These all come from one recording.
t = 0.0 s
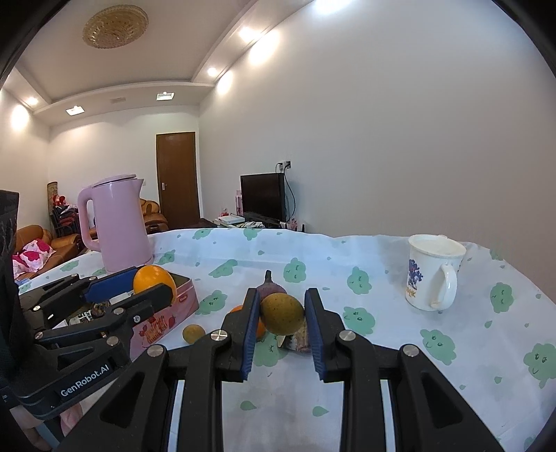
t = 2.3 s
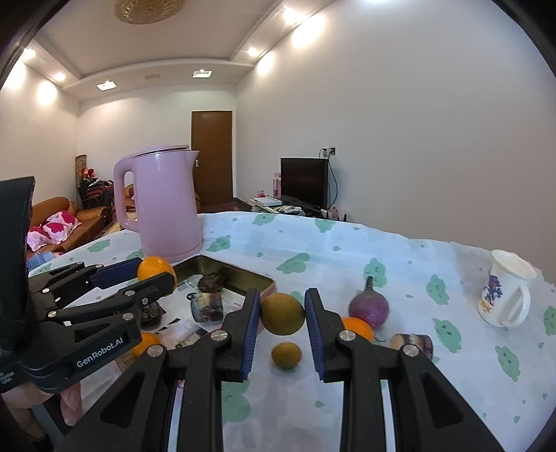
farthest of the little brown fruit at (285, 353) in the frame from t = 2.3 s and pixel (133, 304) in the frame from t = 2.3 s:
little brown fruit at (285, 353) in the frame from t = 2.3 s
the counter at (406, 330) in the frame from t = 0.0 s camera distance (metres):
0.22
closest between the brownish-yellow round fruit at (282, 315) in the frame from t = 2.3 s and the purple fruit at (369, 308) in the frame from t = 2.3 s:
brownish-yellow round fruit
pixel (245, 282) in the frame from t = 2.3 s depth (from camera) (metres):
0.28
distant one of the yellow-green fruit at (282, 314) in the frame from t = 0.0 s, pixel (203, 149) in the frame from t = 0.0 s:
pixel (203, 149) in the frame from t = 0.0 s
